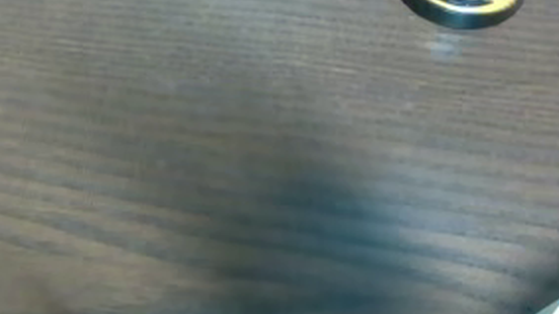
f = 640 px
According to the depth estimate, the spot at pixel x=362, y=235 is 20 centimeters from the camera.
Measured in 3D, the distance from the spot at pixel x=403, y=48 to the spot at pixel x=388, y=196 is 6 centimeters.
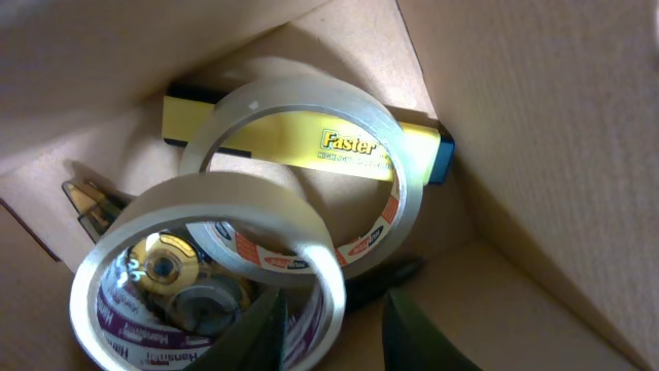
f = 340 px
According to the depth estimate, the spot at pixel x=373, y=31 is 13 centimeters from the camera.
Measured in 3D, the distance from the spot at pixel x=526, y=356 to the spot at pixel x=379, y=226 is 7 centimeters.
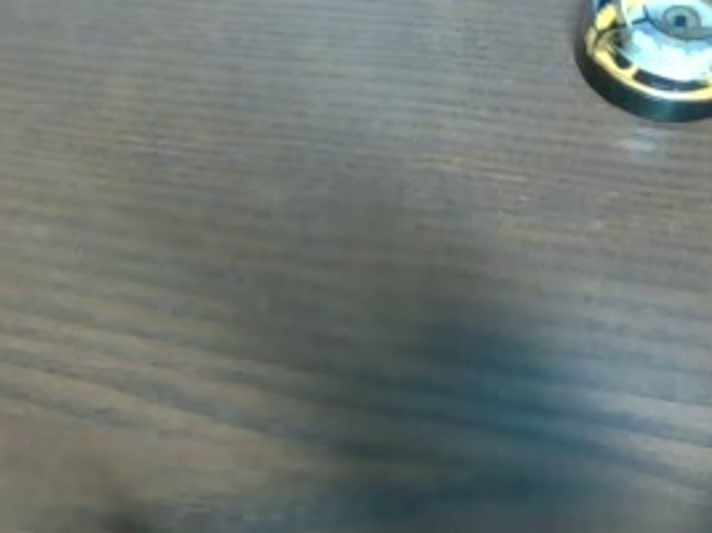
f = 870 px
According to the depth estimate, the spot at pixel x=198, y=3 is 26 centimeters from the camera.
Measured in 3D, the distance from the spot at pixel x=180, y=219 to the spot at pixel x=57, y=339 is 4 centimeters.
